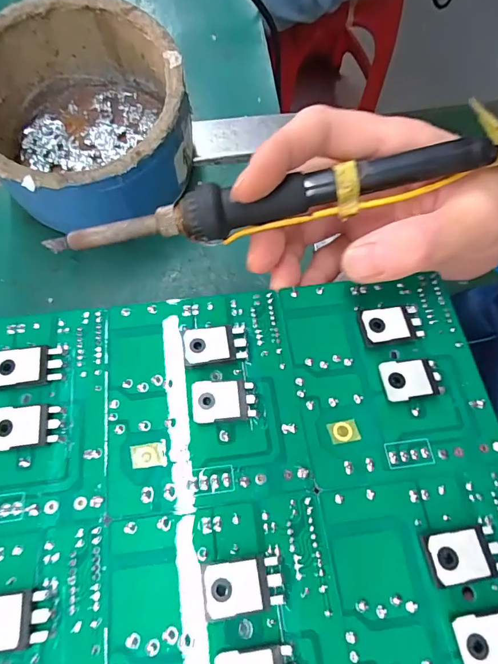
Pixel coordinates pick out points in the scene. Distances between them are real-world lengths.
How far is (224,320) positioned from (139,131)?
18.2 cm

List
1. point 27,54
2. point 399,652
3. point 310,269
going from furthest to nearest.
point 27,54
point 310,269
point 399,652

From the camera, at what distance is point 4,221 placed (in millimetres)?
272

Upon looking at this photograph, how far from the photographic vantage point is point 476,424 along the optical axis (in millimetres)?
157

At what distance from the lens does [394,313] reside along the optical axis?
171 mm

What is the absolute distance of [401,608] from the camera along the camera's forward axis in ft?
0.43

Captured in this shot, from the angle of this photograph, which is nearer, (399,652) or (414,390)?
(399,652)

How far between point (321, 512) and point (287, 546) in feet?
0.05

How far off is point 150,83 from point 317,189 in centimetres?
17.7

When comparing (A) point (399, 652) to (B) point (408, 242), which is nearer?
(A) point (399, 652)

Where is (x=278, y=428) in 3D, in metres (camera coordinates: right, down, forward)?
(0.011, 0.036, 0.154)

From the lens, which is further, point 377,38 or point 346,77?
point 346,77

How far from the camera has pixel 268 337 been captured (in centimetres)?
17.1

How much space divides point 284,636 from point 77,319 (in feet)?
0.45

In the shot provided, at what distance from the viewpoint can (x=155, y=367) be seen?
0.16m

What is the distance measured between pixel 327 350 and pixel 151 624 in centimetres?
11.2

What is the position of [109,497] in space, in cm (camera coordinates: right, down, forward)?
(-4.8, 5.7, 14.2)

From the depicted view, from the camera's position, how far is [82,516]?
13.9cm

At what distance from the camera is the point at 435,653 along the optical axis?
126 millimetres

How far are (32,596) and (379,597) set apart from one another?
109 millimetres

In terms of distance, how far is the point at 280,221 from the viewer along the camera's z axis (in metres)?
0.18

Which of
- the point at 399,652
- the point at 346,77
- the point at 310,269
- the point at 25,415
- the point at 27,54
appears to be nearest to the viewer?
the point at 399,652

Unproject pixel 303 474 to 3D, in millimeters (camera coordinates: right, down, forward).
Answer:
(19, 51, 147)
